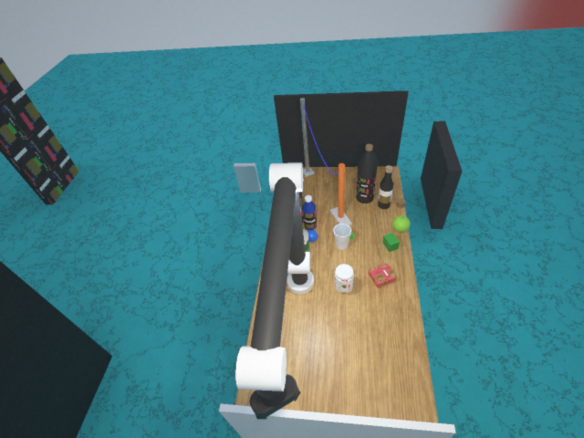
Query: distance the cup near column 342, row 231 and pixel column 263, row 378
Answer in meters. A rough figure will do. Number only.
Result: 0.9
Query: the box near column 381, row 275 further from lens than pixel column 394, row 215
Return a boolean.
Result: false
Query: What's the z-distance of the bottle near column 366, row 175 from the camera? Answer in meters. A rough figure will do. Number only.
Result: 1.6
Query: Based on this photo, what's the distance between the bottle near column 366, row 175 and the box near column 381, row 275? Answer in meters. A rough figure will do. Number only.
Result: 0.5
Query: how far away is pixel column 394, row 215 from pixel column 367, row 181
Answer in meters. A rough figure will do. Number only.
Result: 0.2
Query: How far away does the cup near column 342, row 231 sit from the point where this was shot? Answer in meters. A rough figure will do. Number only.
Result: 1.5
